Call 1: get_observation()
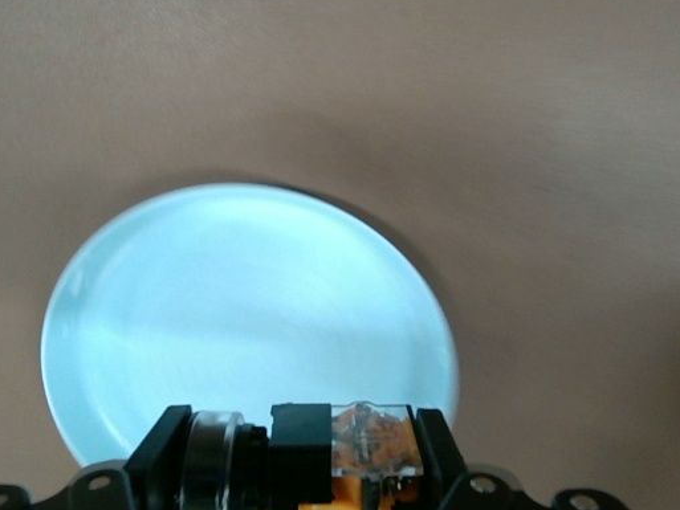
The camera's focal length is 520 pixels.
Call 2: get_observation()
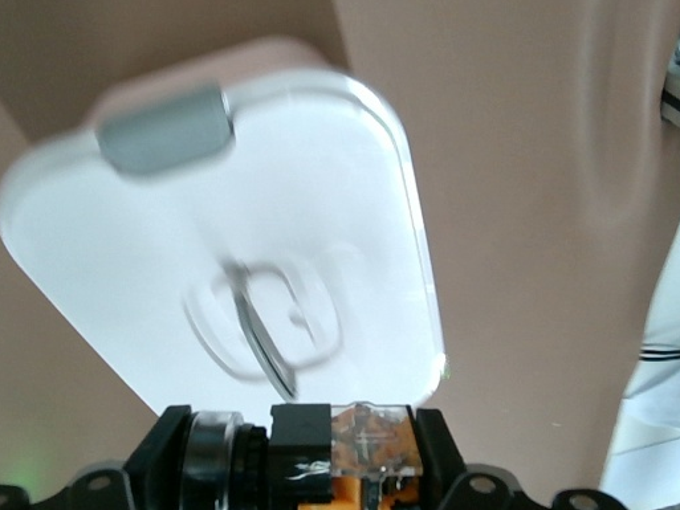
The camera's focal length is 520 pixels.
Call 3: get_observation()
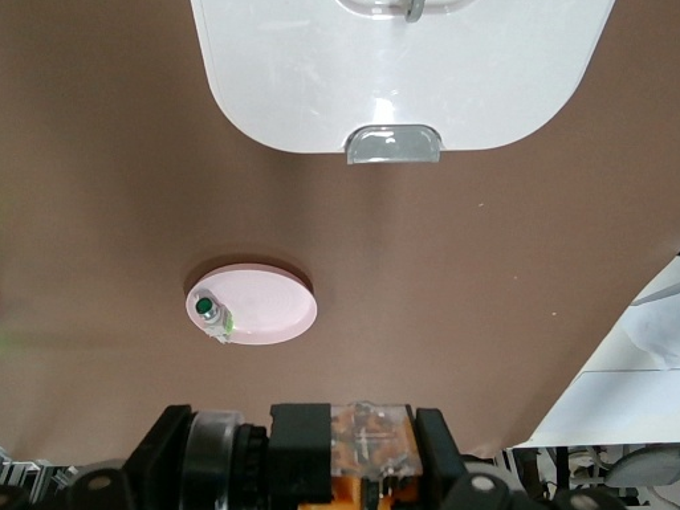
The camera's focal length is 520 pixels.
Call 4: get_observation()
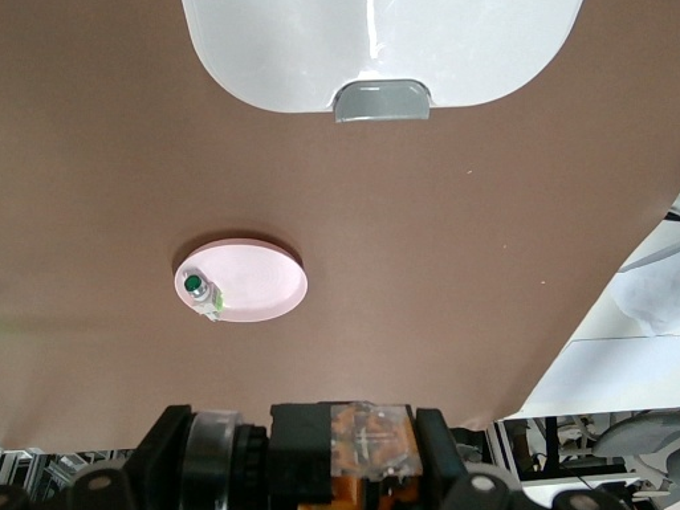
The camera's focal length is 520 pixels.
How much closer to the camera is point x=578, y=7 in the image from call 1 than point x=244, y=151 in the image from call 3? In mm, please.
337 millimetres
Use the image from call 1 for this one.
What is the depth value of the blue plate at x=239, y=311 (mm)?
around 231 millimetres
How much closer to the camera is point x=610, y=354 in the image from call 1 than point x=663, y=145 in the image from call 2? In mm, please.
266 millimetres
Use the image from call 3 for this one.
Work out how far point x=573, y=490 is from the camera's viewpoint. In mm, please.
around 109 millimetres
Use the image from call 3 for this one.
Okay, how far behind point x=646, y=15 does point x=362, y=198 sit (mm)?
around 148 millimetres
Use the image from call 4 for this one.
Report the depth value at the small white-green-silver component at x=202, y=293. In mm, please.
around 712 millimetres
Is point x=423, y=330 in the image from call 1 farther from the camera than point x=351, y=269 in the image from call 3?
no
